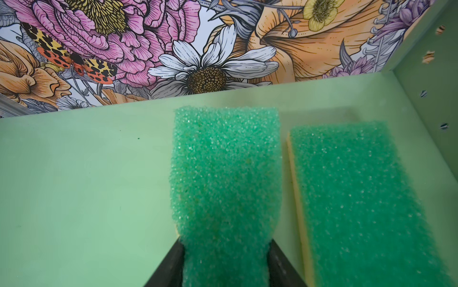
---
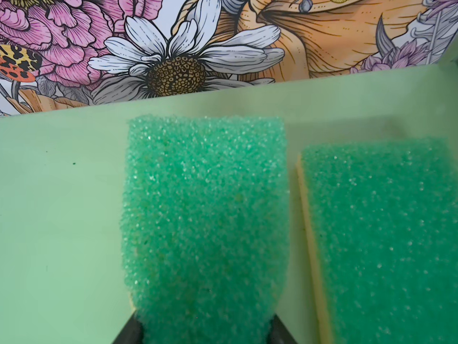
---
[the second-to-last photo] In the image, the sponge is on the right.
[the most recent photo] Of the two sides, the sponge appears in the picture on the right.
